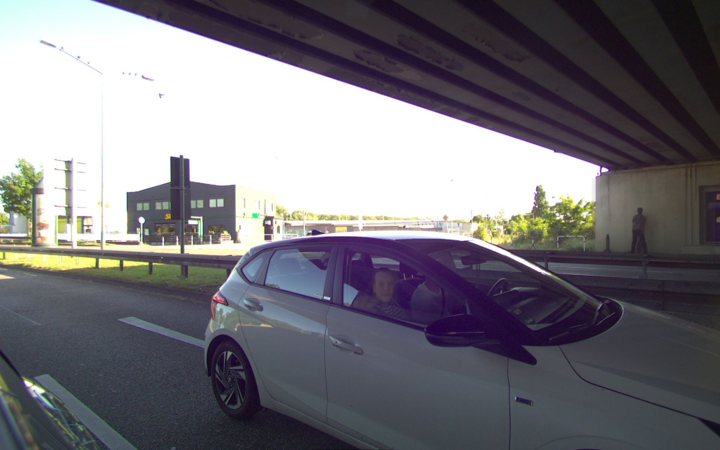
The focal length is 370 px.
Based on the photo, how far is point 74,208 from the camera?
20.9 meters

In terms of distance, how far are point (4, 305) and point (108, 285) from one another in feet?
9.21

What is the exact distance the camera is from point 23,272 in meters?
15.2

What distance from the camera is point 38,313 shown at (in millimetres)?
7028

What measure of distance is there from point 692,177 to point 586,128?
10205 mm

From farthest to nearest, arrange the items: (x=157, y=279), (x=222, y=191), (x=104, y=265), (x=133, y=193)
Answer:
(x=133, y=193) > (x=222, y=191) > (x=104, y=265) > (x=157, y=279)

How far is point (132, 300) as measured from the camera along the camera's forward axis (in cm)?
829

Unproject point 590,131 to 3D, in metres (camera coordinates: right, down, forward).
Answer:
(8.72, -3.32, 13.81)

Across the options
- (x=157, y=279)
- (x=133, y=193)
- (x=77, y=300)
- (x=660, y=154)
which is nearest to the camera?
(x=77, y=300)

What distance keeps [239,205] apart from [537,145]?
39.8 m

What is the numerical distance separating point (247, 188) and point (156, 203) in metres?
13.3

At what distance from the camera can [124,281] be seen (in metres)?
10.4

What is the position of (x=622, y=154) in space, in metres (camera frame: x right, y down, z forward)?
(14.01, -3.52, 19.55)

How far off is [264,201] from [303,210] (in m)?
23.7

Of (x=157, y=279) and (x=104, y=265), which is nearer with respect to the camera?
(x=157, y=279)

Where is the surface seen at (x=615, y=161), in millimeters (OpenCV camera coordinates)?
(13664, -3198, 19583)

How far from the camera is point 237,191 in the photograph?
4819 cm

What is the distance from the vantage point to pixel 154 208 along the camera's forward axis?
51692 mm

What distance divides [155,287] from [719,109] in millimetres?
17261

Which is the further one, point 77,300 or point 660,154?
point 660,154

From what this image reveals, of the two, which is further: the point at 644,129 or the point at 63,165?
the point at 63,165

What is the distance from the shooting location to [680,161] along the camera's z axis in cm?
1955

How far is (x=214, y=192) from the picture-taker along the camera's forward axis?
160 ft
